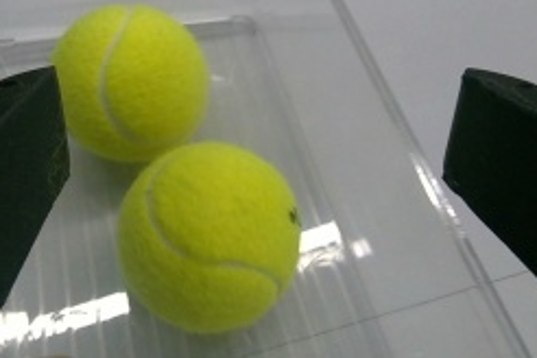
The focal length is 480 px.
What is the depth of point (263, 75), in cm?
26.3
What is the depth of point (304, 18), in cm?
28.8
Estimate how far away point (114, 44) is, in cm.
18.2
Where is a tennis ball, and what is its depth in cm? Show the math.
Position in the image: (208, 228)
Edges: (209, 142), (209, 332)
Size in the image = 332 - 142 = 190 px
Real size: about 6.3 cm
Depth = focal length * real size / size in the image = 480 * 6.3 / 190 = 15.9 cm
